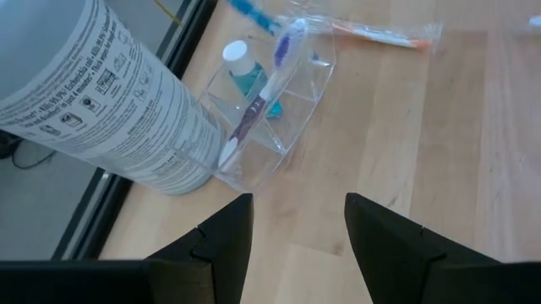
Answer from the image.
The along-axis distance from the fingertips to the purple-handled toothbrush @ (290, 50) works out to 7 cm.
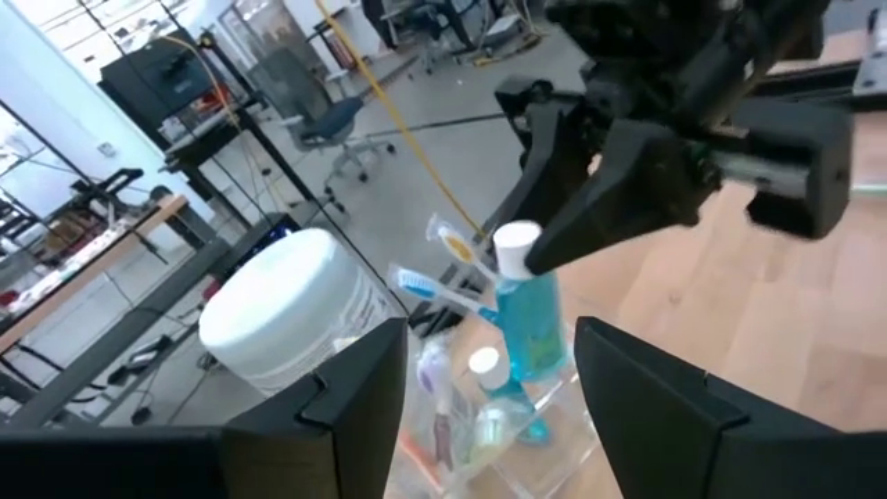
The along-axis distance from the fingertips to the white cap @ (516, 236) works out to 10 cm.
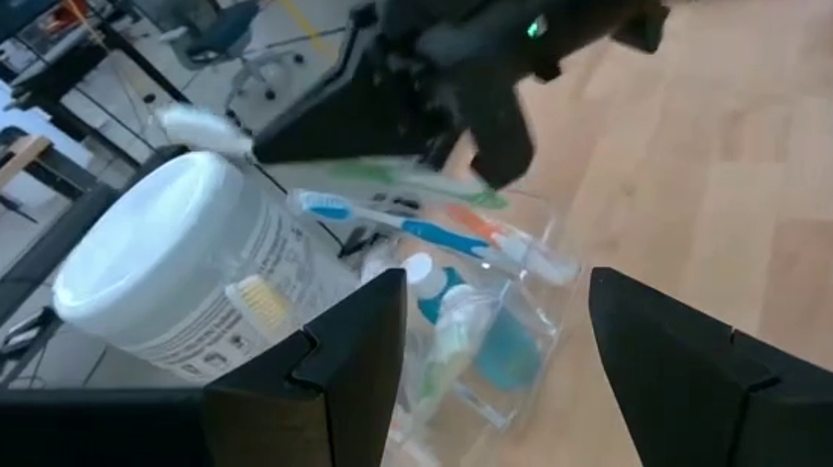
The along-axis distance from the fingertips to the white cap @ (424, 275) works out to 16 cm.
